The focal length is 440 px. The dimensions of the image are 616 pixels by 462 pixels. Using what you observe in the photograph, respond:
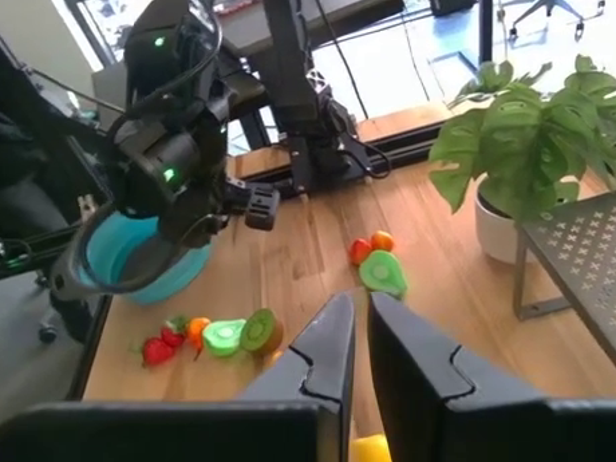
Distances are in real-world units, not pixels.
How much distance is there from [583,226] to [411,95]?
2395mm

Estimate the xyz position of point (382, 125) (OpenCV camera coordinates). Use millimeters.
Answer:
(139, -197, 803)

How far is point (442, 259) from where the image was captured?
0.536m

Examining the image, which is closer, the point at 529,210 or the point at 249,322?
the point at 529,210

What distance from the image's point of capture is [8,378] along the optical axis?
1.771 metres

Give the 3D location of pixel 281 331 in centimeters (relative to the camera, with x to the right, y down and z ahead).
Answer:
(-2.9, 11.4, 49.3)

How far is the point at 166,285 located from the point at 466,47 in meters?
2.919

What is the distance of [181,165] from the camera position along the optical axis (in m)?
0.382

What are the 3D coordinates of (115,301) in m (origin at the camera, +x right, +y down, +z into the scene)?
(-0.279, 0.103, 0.638)

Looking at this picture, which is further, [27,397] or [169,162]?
[27,397]

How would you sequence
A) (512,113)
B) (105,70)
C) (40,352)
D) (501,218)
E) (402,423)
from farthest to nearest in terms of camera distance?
(40,352) > (105,70) > (501,218) > (512,113) > (402,423)

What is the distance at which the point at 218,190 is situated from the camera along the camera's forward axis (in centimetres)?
46.6

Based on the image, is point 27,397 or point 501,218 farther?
point 27,397

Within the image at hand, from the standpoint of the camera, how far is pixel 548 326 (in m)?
0.433

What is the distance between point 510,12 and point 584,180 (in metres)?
3.291

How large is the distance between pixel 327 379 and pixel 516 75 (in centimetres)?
41.3

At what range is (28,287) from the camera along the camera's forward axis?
2.197 meters

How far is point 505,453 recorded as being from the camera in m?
0.042

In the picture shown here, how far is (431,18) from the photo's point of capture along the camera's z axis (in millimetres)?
3411

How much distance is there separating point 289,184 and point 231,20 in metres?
0.586

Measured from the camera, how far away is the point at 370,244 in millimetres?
555

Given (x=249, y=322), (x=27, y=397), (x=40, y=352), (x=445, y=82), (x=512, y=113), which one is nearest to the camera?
(x=512, y=113)

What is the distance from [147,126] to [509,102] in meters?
0.305
